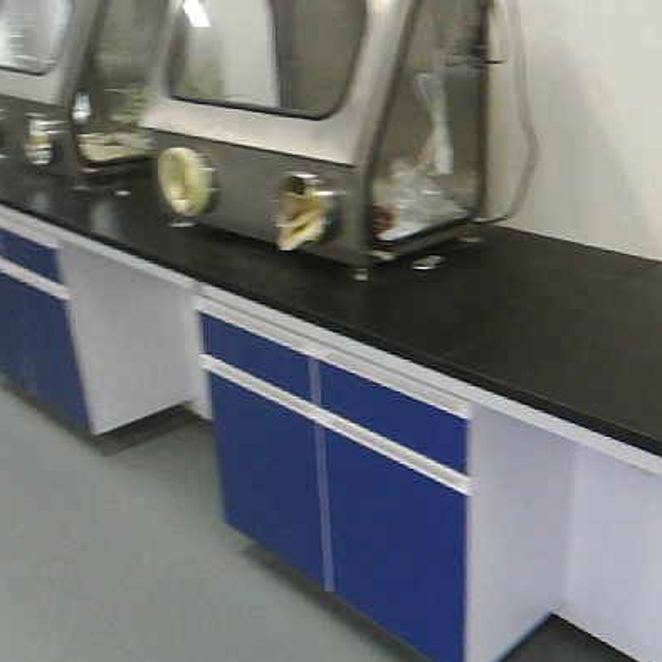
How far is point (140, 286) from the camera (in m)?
2.488
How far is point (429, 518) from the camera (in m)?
1.519
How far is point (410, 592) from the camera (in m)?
1.624
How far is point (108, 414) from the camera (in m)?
2.594
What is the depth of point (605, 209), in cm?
186.9
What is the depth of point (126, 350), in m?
2.527
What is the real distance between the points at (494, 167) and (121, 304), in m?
1.203
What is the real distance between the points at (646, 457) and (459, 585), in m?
0.530
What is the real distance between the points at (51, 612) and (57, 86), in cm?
148.8
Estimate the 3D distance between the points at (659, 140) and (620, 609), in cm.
99.1
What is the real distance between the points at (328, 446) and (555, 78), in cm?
97.3
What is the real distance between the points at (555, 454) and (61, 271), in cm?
154.7
